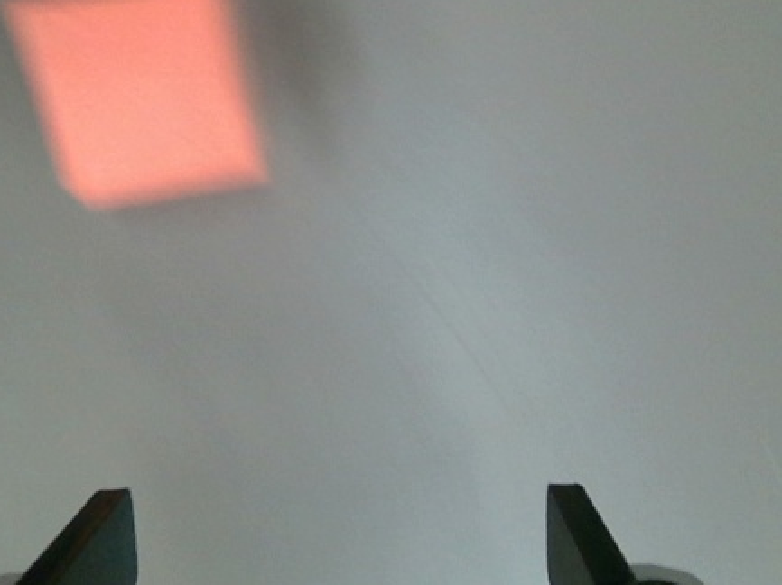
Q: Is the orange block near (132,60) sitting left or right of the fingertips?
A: Left
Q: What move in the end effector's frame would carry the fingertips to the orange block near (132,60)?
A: Left 7.1 centimeters, up 11.1 centimeters, forward 7.5 centimeters
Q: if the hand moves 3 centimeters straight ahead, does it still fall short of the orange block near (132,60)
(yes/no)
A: Yes
